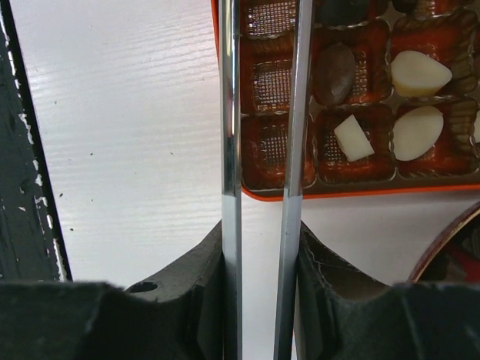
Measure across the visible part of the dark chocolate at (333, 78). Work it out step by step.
Real size ≈ 3.5 cm
Endpoints: (331, 105), (337, 44)
Size in pixels = sqrt((337 - 331)^2 + (105 - 44)^2) = 61 px
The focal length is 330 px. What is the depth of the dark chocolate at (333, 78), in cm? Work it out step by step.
Depth = focal length * real size / size in pixels = 330 * 3.5 / 61 = 18.9 cm
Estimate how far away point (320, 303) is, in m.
0.06
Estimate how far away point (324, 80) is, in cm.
19.5
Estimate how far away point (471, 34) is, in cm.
17.1
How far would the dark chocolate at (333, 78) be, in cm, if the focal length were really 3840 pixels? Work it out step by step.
Depth = focal length * real size / size in pixels = 3840 * 3.5 / 61 = 220.3 cm
